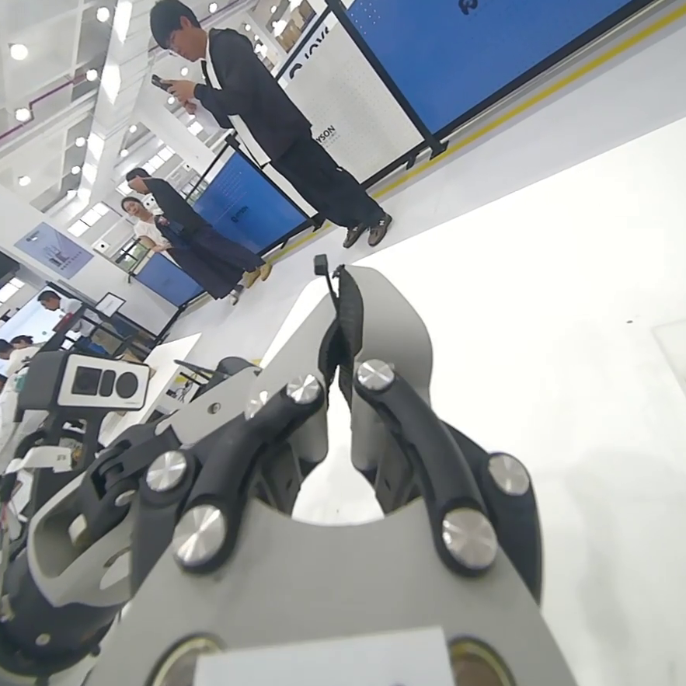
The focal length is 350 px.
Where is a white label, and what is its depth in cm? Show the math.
Pixel: (394, 678)
Opposite edges: (195, 676), (451, 676)
Size in pixels = 451 - 195 = 256 px
Actual size ≈ 3.3 cm
Distance from the camera = focal length × actual size / size in pixels = 350 × 3.3 / 256 = 4.5 cm
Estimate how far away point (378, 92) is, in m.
2.279
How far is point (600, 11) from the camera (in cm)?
166.9
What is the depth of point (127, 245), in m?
4.994
